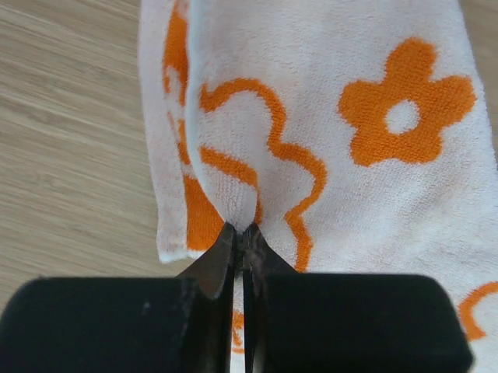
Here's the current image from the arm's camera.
Where's the towel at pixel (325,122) relative to the claw, left or right?
Right.
Along the gripper's pointing direction, would the towel lie beyond a 1.7 inches advance?
No.
